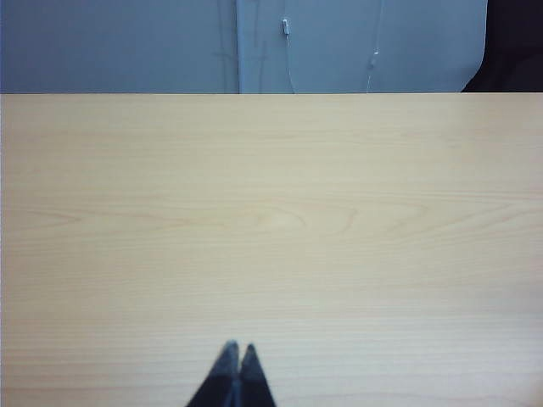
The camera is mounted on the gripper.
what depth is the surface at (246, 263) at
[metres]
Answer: 0.324 m.
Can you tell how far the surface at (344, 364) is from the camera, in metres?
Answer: I'd say 0.246 m.
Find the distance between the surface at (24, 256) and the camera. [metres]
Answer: It's about 0.329 m away.
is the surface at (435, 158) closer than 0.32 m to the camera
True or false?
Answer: False
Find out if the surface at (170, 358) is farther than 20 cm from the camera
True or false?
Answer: True
